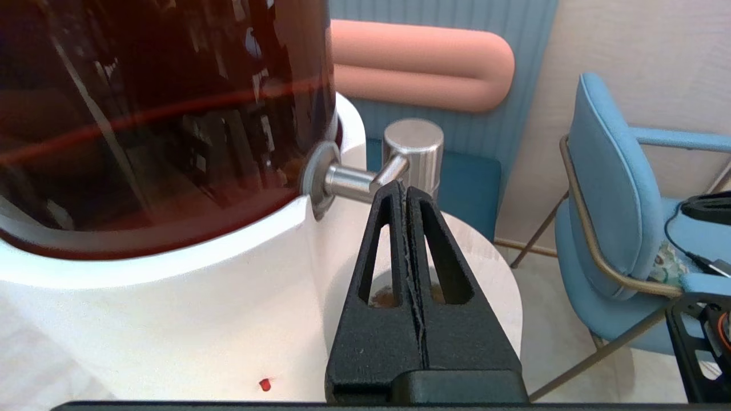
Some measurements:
Operator: please estimate depth for the point at (x=159, y=234)
Robot: I'd say 15.1 cm.
Operator: Check: the point at (x=526, y=284) nearer than 70 cm to camera? Return a boolean.
Robot: false
Operator: What depth would a depth sensor at the camera report for the point at (x=380, y=52)?
Robot: Its depth is about 106.1 cm.
Operator: How far is the point at (x=534, y=172) located from the point at (x=159, y=234)?
Robot: 126.5 cm
Operator: What is the distance between the camera and the point at (x=67, y=373)?
Robot: Roughly 35.6 cm.
Operator: Does the point at (x=561, y=358) lie beyond 230 cm of the camera? Return a boolean.
Robot: false
